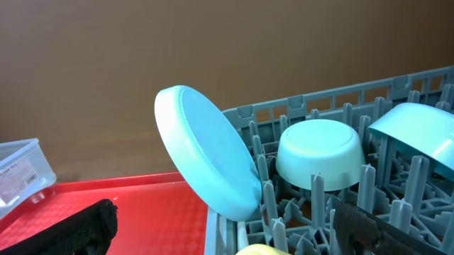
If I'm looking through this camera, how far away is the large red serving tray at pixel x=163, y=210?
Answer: The large red serving tray at pixel x=163, y=210 has a depth from the camera of 14.6 inches.
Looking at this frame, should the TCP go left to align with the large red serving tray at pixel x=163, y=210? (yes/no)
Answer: Yes
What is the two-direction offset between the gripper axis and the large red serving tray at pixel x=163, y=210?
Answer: Aligning the claw with the large red serving tray at pixel x=163, y=210 in the gripper's own frame takes 4.0 inches left and 8.1 inches down.
